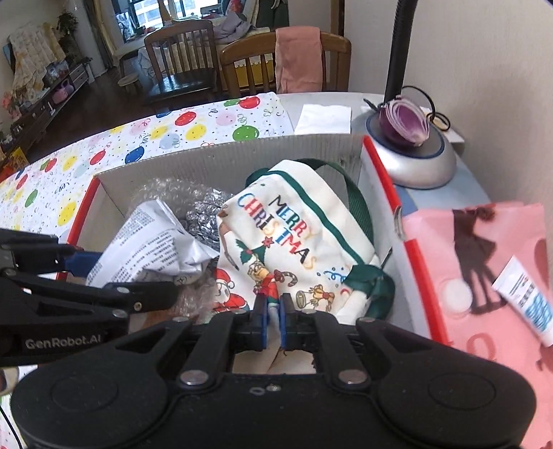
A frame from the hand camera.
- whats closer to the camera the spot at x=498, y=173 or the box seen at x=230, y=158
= box seen at x=230, y=158
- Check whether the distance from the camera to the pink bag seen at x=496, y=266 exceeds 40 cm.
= no
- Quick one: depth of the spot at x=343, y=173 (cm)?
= 23
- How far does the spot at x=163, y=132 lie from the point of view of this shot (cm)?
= 44
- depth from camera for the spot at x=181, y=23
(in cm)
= 120
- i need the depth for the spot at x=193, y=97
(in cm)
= 129
